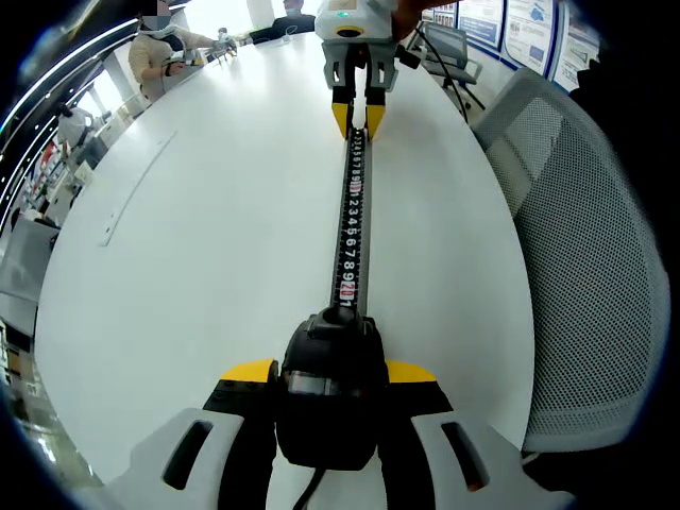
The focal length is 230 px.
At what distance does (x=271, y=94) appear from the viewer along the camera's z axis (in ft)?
1.191

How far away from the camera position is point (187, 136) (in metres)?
0.334

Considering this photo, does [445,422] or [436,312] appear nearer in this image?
[445,422]

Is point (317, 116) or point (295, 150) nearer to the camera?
point (295, 150)

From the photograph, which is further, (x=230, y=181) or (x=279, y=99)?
(x=279, y=99)

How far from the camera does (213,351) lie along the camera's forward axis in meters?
0.161

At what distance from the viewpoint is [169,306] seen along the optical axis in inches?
7.16

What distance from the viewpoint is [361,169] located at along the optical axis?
22.3 cm

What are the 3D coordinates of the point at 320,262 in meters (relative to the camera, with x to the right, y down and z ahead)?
(-0.013, 0.002, 0.190)

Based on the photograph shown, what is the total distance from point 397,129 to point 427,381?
30.4 cm

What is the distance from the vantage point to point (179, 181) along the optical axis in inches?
10.48

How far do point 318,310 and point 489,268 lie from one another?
0.161 m

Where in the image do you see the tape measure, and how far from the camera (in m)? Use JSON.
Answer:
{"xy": [332, 408], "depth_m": 0.070}

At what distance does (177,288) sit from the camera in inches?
7.47

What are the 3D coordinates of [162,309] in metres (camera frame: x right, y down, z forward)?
(-0.181, 0.051, 0.181)

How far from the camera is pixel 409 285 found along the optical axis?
0.176 metres

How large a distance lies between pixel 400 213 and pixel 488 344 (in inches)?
5.77

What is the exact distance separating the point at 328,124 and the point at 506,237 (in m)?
0.271
